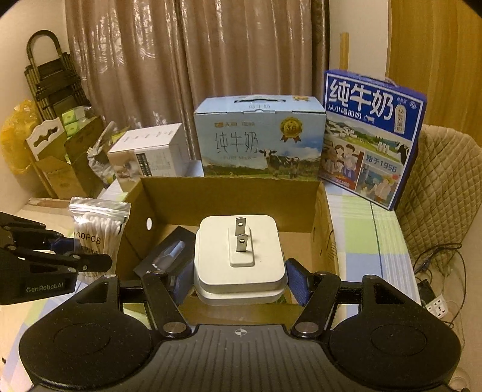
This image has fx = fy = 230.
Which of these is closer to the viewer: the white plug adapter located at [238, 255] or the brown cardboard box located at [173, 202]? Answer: the white plug adapter
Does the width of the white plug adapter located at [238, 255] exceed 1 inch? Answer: yes
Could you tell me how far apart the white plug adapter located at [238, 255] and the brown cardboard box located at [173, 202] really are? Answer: 12.9 inches
